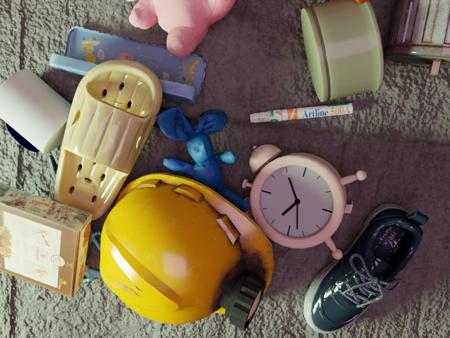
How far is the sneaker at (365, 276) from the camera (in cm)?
66.8
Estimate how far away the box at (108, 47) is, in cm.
65.8
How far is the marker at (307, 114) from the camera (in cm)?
67.3
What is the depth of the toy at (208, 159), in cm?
65.6
